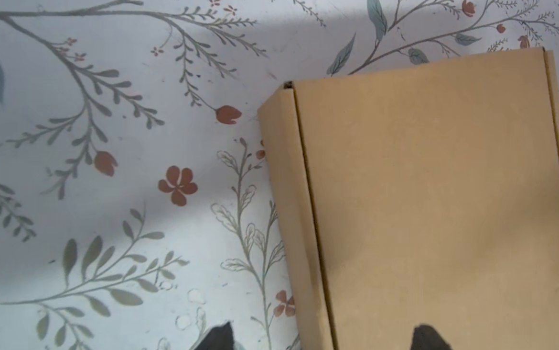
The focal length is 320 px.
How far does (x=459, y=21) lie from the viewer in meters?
0.190

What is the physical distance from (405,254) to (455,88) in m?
0.072

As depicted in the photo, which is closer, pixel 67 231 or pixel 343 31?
pixel 67 231

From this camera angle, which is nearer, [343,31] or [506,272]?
[506,272]

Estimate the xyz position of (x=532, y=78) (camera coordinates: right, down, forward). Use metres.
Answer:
(0.125, -0.044, 0.139)

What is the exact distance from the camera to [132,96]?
15.3 centimetres

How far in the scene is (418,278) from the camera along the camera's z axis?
0.428 feet

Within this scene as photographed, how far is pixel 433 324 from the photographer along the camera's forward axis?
0.435 feet

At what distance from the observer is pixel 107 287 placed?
154mm

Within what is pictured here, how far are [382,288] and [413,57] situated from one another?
13.0 centimetres

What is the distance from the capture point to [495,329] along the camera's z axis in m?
0.140

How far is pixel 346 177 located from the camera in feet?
0.406

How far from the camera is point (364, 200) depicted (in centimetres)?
12.5

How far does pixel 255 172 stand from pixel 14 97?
100 mm

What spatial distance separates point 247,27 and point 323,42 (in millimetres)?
40

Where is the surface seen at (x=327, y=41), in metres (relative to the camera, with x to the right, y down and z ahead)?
(0.027, -0.068, 0.171)

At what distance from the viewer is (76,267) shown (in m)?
0.152

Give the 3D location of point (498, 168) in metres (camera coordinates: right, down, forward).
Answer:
(0.103, -0.003, 0.138)

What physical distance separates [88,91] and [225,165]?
63 millimetres

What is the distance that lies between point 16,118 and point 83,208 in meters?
0.042
